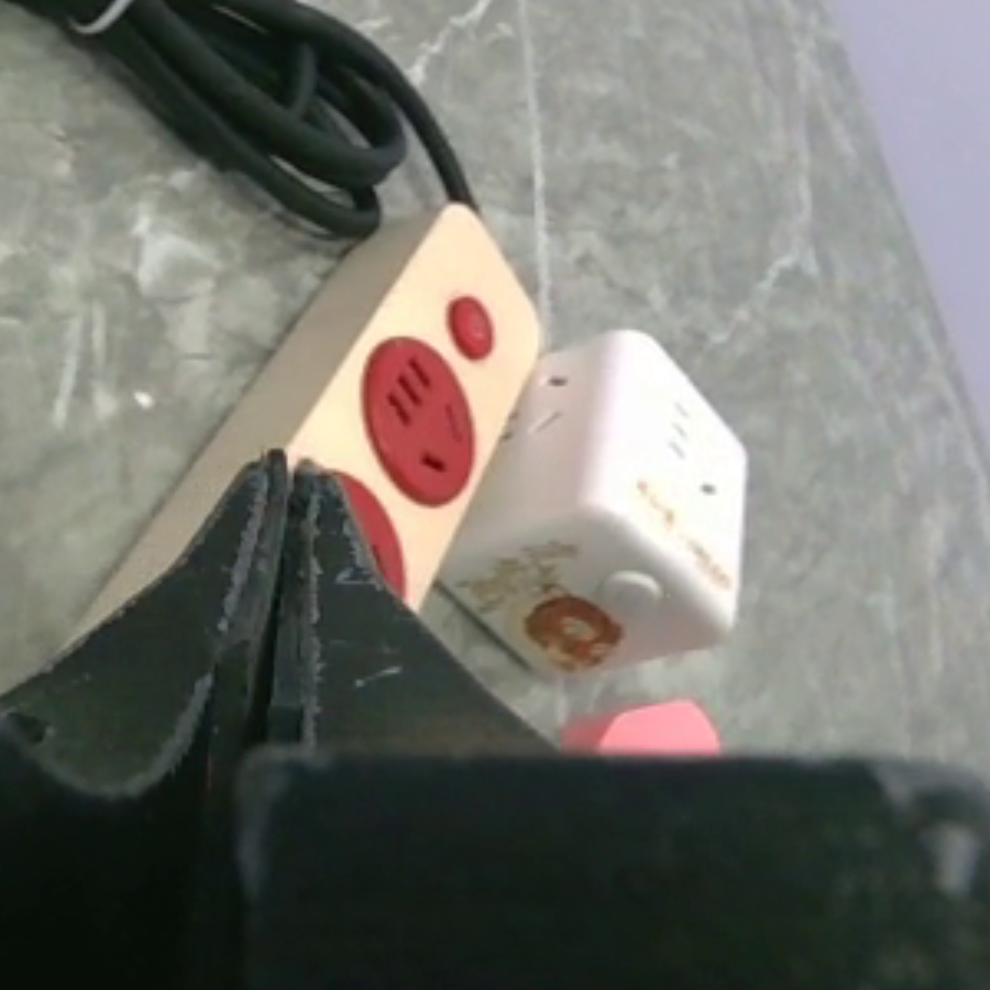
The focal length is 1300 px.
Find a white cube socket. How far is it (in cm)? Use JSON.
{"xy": [602, 532], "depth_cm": 27.7}
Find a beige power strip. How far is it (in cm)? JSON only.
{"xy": [397, 381], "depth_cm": 27.4}
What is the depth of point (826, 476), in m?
0.51
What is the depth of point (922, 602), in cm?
54.5
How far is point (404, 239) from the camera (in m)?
0.31
